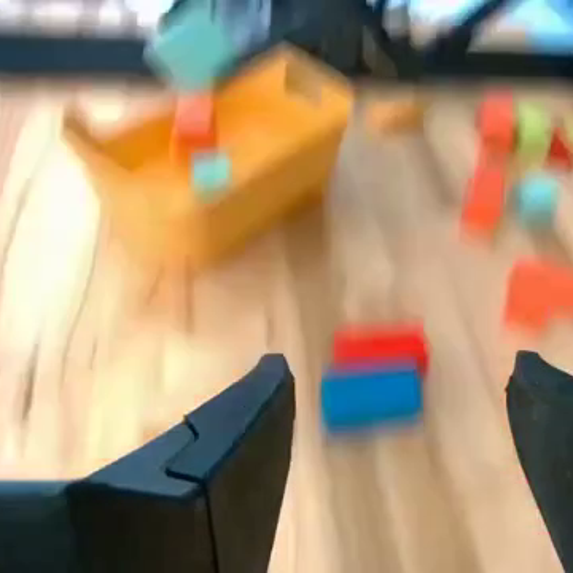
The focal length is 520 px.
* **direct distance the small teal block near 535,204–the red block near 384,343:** 0.214 metres
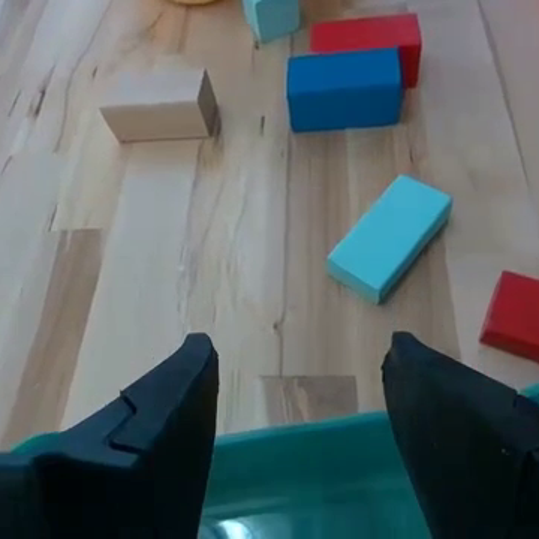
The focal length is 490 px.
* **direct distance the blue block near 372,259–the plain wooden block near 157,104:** 0.151 metres
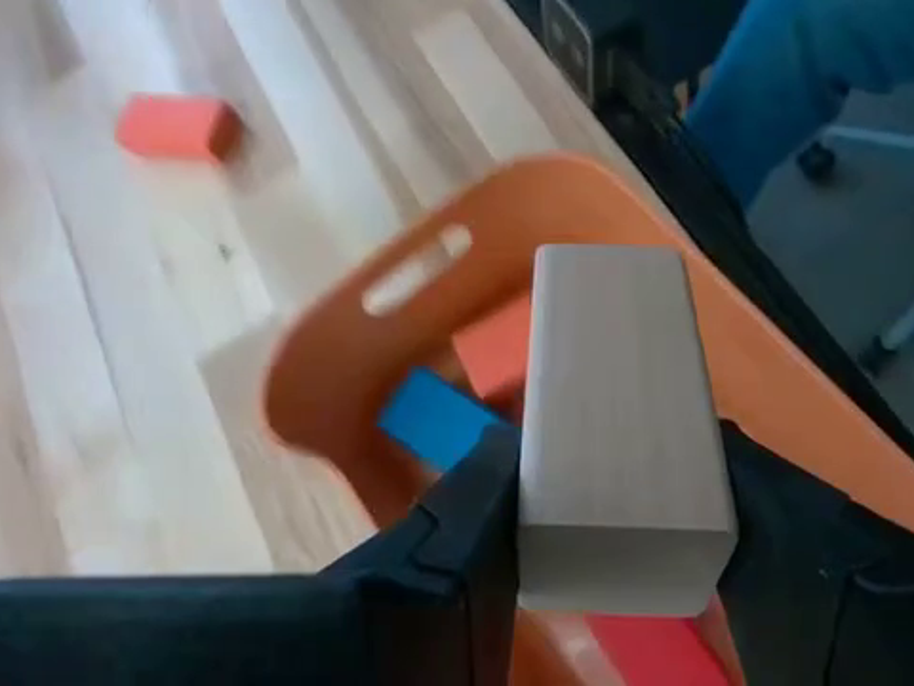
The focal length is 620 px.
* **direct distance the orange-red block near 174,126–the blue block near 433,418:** 0.231 metres
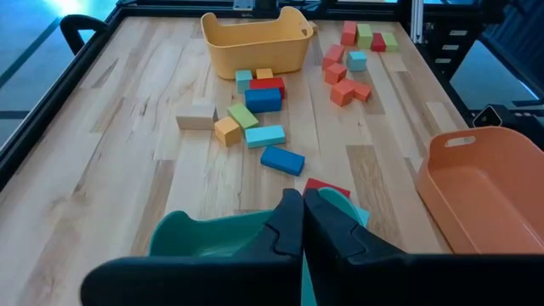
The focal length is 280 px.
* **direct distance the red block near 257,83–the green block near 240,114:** 0.073 metres
